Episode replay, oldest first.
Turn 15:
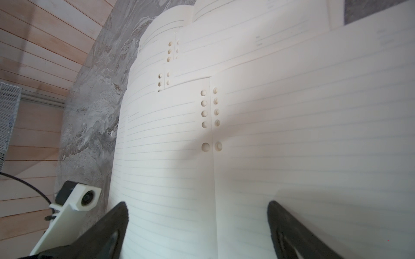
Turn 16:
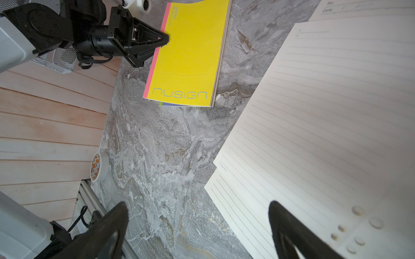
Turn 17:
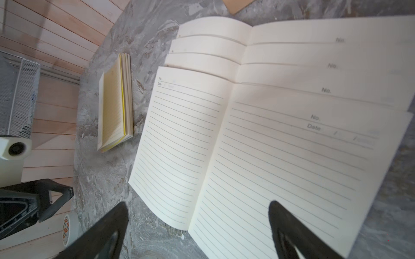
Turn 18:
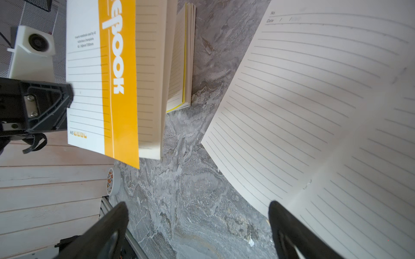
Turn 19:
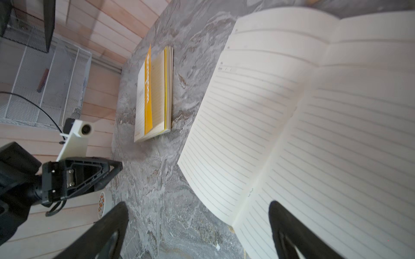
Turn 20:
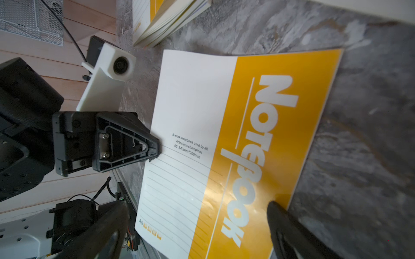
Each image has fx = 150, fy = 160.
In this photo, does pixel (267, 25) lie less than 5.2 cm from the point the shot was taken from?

no

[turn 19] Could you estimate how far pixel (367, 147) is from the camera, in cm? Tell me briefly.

About 12.1 cm.

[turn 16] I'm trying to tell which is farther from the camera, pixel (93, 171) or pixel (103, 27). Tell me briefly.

I'd go with pixel (93, 171).

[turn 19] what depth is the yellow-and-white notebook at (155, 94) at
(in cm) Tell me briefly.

About 36.4 cm from the camera.

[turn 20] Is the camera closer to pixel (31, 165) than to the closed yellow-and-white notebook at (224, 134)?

no

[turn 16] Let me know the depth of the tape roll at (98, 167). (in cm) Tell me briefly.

It's about 47.1 cm away.

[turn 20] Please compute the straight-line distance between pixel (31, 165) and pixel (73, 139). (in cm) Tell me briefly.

About 10.0 cm.

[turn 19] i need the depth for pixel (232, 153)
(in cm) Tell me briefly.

Estimated at 21.0 cm.

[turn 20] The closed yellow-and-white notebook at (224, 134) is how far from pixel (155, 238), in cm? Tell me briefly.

Straight line: 14.2 cm.

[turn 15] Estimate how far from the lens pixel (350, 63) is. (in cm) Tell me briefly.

Approximately 8.6 cm.

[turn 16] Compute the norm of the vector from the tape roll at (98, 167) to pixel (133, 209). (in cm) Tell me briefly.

My estimate is 21.6 cm.

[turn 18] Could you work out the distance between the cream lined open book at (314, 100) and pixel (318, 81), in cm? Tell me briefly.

About 1.8 cm.

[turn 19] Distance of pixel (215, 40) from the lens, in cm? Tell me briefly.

27.7 cm.

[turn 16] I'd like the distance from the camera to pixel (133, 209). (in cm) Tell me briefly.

It's roughly 35.3 cm from the lens.

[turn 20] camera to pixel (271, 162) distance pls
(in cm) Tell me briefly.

9.9 cm or so.

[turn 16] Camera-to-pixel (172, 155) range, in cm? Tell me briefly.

About 30.2 cm from the camera.

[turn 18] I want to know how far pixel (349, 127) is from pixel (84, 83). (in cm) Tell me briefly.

My estimate is 27.9 cm.

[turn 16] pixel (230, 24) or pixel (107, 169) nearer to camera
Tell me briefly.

I'd say pixel (230, 24).

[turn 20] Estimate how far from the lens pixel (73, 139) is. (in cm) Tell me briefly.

It's about 14.9 cm away.

